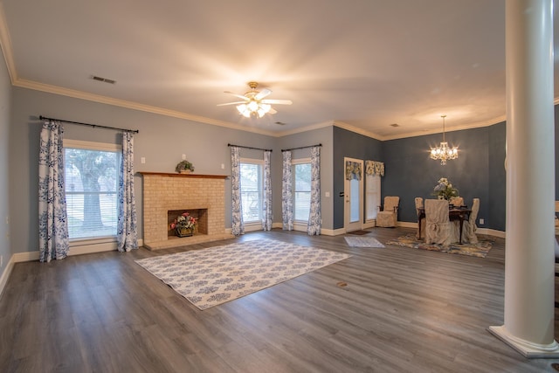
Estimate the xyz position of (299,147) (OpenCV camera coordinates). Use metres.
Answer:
(0.58, -1.15, 7.68)

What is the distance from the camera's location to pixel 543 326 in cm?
199

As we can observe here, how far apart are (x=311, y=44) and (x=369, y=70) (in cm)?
118

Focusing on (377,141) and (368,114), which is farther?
(377,141)

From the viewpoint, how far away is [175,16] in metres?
2.73

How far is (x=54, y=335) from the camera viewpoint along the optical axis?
2232 millimetres

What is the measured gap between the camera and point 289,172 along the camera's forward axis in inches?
307

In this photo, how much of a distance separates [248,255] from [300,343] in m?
2.84

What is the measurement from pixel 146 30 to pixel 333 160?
502 centimetres

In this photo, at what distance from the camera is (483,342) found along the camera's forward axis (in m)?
2.12

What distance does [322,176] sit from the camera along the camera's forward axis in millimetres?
7164

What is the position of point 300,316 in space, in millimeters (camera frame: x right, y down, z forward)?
(209, 1272, 2559)

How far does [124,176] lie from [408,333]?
212 inches

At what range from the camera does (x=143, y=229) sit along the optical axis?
5590 millimetres

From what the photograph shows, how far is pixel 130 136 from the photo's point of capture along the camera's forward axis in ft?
17.6

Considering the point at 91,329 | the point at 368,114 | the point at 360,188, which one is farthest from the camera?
the point at 360,188

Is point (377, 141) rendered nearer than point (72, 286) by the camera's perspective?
No

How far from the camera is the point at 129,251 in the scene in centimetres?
522

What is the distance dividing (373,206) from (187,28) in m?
7.50

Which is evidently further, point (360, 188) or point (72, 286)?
point (360, 188)

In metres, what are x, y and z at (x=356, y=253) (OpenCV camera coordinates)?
(1.48, 1.29, 5.01)

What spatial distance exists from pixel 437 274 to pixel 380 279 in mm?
916

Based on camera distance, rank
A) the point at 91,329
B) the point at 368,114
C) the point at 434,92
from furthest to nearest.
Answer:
the point at 368,114 > the point at 434,92 > the point at 91,329
